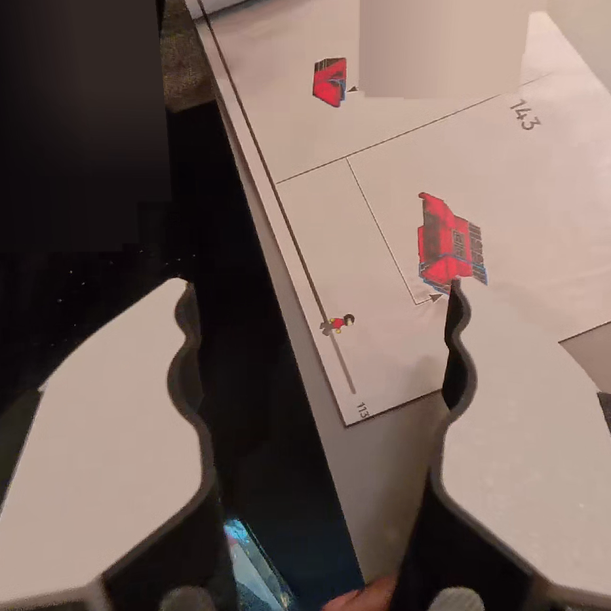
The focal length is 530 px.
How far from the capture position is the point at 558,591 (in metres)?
0.060

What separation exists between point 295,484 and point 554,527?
216 millimetres

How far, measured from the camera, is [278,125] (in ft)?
0.668

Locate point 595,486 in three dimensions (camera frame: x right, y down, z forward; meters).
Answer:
(0.041, 0.026, 0.071)

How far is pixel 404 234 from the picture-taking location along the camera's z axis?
0.573ft

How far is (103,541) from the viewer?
0.067m

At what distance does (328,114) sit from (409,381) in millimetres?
107

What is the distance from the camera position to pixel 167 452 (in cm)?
7.9

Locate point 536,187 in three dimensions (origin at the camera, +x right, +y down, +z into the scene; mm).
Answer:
(77, -39, 172)

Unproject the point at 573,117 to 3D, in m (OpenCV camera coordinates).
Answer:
(0.094, -0.065, 0.180)

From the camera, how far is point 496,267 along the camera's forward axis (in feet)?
0.539

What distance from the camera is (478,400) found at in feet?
0.284

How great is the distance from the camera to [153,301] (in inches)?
4.55

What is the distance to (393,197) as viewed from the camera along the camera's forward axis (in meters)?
0.181
